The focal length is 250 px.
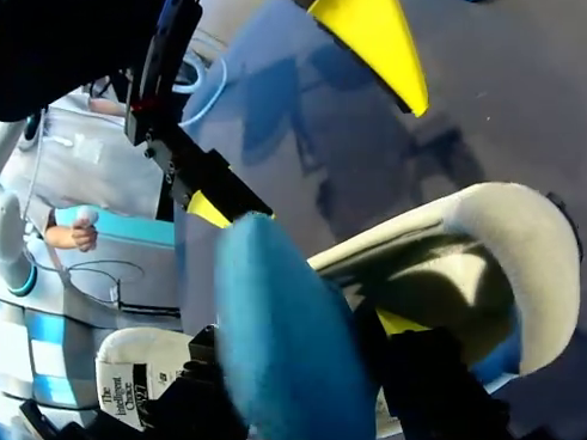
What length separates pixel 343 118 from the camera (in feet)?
0.734

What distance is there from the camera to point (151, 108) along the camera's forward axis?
10.8cm

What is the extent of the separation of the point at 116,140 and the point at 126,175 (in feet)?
0.394

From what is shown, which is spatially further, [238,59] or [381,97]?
[238,59]

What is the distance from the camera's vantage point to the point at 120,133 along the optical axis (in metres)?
0.637

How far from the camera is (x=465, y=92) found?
13.9 cm

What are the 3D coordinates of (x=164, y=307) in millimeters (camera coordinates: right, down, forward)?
(-674, 445, 1119)

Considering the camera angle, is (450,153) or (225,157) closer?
(450,153)

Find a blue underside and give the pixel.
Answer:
[287, 366]

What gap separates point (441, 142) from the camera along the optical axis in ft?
0.496

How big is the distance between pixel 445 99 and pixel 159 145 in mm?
195

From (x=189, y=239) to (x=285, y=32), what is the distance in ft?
1.369

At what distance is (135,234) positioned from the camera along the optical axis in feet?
6.993

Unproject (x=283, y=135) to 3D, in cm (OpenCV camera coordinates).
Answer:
(-1.3, -10.0, 28.8)

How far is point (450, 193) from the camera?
5.63 inches

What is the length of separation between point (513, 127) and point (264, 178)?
25.8cm

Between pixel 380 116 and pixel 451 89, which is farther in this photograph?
pixel 380 116

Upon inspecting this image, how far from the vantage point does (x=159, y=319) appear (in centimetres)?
72.5
